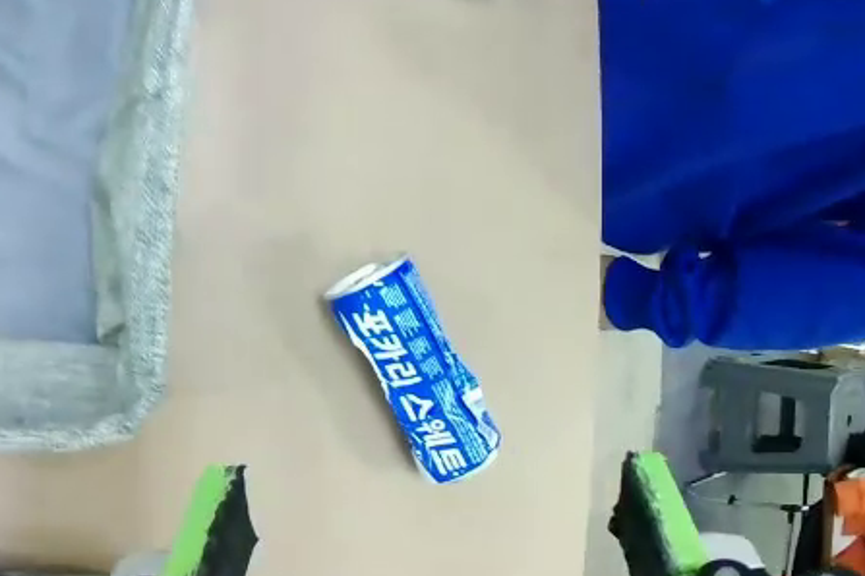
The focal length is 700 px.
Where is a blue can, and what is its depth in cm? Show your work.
Pixel: (384, 304)
Edges: (384, 389), (452, 351)
Size in pixels = sqrt((452 - 384)^2 + (389 - 351)^2) = 78 px
Physical size ≈ 4.1 cm
Depth = focal length * physical size / size in pixels = 700 * 4.1 / 78 = 36.8 cm
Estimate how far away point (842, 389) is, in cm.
156.1
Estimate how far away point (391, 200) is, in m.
0.414
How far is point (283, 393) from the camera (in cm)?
37.4
